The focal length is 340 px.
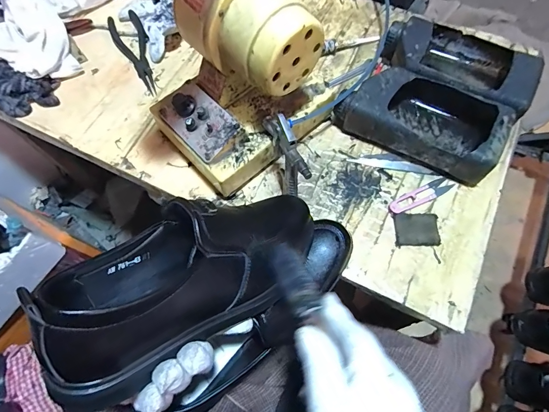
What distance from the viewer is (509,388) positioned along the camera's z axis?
67.7cm

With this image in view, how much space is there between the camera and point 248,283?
0.309 m

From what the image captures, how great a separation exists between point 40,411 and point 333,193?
1.288ft

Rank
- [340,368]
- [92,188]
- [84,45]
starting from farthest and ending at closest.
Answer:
1. [92,188]
2. [84,45]
3. [340,368]

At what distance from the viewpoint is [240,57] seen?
1.191 feet

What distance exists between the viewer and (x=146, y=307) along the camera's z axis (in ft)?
0.795

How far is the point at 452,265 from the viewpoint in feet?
1.429

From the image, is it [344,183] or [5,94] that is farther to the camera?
[5,94]

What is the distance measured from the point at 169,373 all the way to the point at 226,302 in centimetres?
7.0

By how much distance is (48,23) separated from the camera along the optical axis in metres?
0.586

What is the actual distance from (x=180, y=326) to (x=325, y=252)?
18.7cm

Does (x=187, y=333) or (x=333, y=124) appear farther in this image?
(x=333, y=124)

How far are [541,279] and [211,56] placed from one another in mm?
801

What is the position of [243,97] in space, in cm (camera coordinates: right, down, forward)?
(-4.4, -15.5, 48.8)

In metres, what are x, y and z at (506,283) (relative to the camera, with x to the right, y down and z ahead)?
(0.620, 0.207, 0.909)

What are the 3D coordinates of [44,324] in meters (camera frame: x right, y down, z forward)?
(-0.145, 0.075, 0.214)

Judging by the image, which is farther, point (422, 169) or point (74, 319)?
point (422, 169)

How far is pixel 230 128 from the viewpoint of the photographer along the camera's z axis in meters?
0.437

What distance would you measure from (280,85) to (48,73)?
43.9 centimetres

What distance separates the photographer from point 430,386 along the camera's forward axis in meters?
0.388

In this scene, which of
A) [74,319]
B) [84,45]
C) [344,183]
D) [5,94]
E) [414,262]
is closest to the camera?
[74,319]

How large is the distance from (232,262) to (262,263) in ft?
0.113

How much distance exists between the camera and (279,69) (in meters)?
0.361
